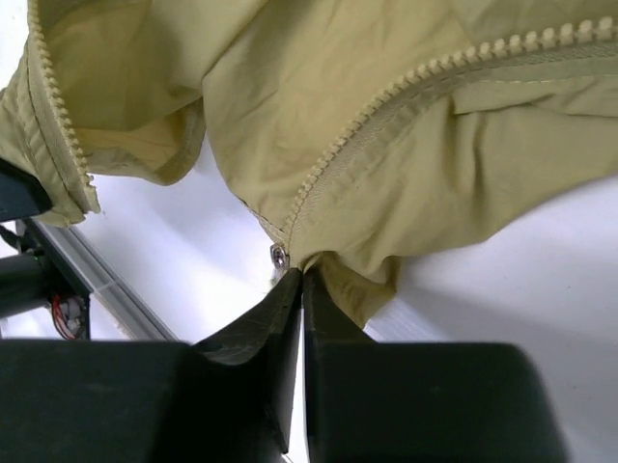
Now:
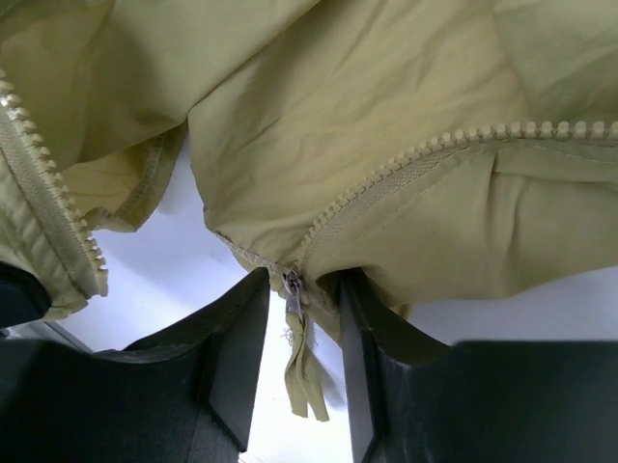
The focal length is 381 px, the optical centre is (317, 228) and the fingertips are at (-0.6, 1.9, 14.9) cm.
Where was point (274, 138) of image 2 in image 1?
[273, 108]
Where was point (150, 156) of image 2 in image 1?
[186, 129]
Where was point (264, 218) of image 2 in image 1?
[266, 181]
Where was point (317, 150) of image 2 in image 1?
[308, 116]
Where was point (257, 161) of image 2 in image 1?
[259, 129]
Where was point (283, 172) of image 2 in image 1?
[281, 138]
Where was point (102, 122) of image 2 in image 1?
[144, 98]
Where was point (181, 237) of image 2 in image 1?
[209, 195]
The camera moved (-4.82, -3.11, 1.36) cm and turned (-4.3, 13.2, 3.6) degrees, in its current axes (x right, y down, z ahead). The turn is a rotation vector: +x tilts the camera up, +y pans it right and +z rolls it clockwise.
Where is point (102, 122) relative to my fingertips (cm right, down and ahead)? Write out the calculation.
Match in image 1: (144, 98)
Lens distortion: small
Corrected for the turn = (144, 98) rotated by (4.3, -13.2, -3.6) degrees = (4, 58)
Parallax in x = 4 - 102 = -98 px
Pixels from centre = 4 - 317 = -313 px
Depth = (focal length * move right - pixels from centre * move ahead) / parallax = (381 * (-4.82) - (-313) * 1.36) / (-98) = (-1836.42 - (-425.68)) / (-98) = -1410.74 / (-98) = 14.4 cm
Right of the camera = (x - centre x) * depth / focal length = (102 - 317) * 14.4 / 381 = -8.1 cm
Down from the camera = (y - centre y) * depth / focal length = (122 - 228) * 14.4 / 381 = -4.0 cm
Offset = (right, down, depth) - fingertips = (-8.1, -4.0, 14.4) - (-0.6, 1.9, 14.9) = (-7.5, -5.9, -0.5) cm
Between the fingers? no
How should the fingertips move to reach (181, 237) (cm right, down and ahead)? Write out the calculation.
Match in image 1: (209, 195)
Lens distortion: small
Corrected for the turn = (209, 195) rotated by (4.3, -13.2, -3.6) degrees = (101, 172)
Parallax in x = 101 - 181 = -80 px
Pixels from centre = 101 - 317 = -216 px
Depth = (focal length * move right - pixels from centre * move ahead) / parallax = (381 * (-4.82) - (-216) * 1.36) / (-80) = (-1836.42 - (-293.76)) / (-80) = -1542.66 / (-80) = 19.3 cm
Right of the camera = (x - centre x) * depth / focal length = (181 - 317) * 19.3 / 381 = -6.9 cm
Down from the camera = (y - centre y) * depth / focal length = (237 - 228) * 19.3 / 381 = 0.5 cm
Offset = (right, down, depth) - fingertips = (-6.9, 0.5, 19.3) - (-0.6, 1.9, 14.9) = (-6.3, -1.4, 4.4) cm
Between the fingers? no
